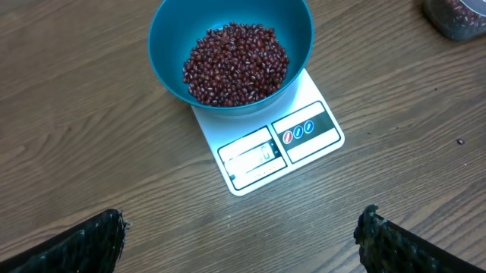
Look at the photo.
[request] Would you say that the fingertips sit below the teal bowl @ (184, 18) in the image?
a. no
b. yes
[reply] b
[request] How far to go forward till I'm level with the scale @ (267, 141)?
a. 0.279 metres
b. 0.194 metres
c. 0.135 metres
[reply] b
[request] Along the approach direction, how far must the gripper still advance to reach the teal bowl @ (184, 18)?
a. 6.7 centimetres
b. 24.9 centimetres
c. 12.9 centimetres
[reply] b
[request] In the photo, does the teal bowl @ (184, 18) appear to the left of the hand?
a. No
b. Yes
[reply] b
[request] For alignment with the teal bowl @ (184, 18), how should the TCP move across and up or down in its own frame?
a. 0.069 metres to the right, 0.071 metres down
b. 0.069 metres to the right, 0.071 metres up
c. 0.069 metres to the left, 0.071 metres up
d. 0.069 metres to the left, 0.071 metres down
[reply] c
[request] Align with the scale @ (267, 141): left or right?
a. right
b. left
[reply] a
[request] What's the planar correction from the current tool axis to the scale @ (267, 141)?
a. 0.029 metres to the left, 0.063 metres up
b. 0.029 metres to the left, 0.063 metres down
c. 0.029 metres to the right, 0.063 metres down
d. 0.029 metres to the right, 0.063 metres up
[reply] c
